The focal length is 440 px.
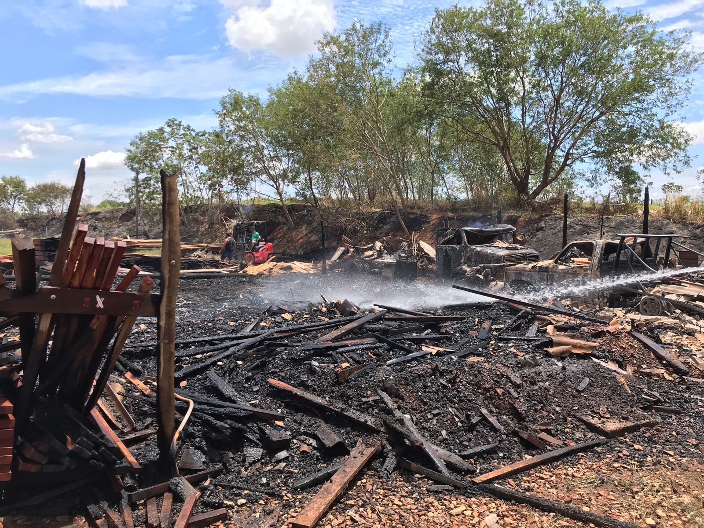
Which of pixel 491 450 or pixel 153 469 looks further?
pixel 491 450

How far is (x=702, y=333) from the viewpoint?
824cm

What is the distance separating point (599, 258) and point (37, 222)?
176 feet

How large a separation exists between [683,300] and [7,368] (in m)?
11.6

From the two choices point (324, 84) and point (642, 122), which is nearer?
point (642, 122)

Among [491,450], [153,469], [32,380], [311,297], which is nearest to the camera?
[32,380]

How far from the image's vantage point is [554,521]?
3.49 m

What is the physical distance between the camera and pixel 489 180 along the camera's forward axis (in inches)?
1006

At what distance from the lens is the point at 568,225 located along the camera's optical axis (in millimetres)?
20297

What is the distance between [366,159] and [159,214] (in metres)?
22.0

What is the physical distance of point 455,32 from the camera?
67.3 ft

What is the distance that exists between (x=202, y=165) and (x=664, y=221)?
2907 cm

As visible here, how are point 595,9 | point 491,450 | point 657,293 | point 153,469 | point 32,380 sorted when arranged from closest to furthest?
point 32,380
point 153,469
point 491,450
point 657,293
point 595,9

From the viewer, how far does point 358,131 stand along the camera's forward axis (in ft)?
79.0

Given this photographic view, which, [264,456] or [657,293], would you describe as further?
[657,293]

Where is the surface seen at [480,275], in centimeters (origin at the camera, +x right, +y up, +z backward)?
(376, -33, -1284)

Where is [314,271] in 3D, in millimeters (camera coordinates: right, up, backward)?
(-1718, -356, -20234)

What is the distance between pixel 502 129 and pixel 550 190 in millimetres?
4890

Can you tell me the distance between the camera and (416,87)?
2330 centimetres

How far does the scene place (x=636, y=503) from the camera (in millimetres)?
3682

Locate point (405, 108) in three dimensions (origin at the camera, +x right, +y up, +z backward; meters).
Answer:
(3.03, 8.76, -24.59)

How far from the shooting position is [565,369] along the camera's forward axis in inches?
247

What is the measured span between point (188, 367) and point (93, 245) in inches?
147
